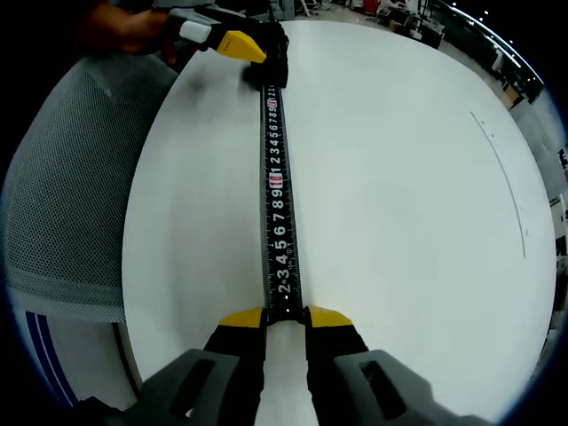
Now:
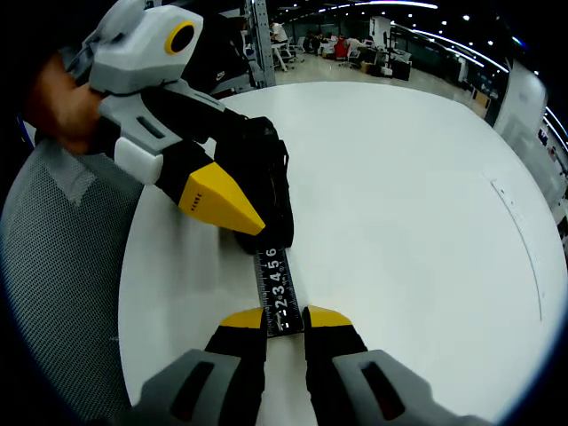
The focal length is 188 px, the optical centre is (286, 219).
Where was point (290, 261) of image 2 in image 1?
[283, 94]
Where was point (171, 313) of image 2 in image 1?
[193, 128]
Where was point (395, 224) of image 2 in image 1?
[362, 90]
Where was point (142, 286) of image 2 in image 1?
[172, 122]
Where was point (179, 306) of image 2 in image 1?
[201, 122]
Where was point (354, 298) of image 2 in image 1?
[324, 113]
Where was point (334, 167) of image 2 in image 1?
[324, 61]
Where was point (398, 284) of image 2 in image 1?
[359, 115]
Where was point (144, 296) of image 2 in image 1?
[172, 127]
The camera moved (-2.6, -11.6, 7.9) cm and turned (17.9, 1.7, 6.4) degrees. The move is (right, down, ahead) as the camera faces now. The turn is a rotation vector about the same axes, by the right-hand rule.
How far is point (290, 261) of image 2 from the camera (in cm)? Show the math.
Same point in image 1: (283, 94)
Lens distortion: too large to triangulate
Depth by eye: about 14.7 cm
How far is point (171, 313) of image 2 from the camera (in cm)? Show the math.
Same point in image 1: (193, 128)
Lens distortion: too large to triangulate
Depth by eye: about 12.6 cm
